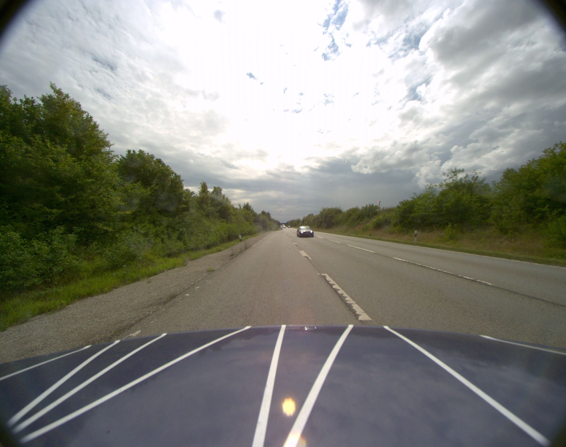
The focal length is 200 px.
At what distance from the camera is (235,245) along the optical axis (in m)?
20.4

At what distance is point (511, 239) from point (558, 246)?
7.72ft

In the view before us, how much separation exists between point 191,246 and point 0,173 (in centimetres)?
909

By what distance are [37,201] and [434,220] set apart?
24736 mm

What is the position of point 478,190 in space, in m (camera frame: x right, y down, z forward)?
(17.52, -3.20, 17.91)

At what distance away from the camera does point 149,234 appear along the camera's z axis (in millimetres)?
10736

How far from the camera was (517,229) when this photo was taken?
11749 millimetres

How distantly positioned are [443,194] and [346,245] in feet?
34.5

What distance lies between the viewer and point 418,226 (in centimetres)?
2021

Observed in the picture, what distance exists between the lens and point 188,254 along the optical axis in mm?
12769

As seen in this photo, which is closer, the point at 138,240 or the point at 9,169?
the point at 9,169

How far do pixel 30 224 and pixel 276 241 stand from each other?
53.8ft

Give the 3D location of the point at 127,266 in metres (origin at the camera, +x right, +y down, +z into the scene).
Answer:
(-6.41, 1.67, 8.12)

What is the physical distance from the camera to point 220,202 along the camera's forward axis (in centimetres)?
3180

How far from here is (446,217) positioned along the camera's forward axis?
1730 centimetres

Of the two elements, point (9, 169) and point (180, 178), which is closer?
point (9, 169)

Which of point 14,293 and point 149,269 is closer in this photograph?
point 14,293

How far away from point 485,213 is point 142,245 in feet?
73.9

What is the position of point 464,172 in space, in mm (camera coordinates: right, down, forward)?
(17463, -5136, 19276)

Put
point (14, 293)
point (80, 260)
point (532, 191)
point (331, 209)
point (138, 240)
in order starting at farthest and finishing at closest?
point (331, 209) → point (532, 191) → point (138, 240) → point (80, 260) → point (14, 293)

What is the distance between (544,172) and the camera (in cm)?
1205

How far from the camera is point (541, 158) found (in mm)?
12737

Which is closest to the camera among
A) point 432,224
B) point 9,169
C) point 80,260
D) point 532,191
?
point 9,169
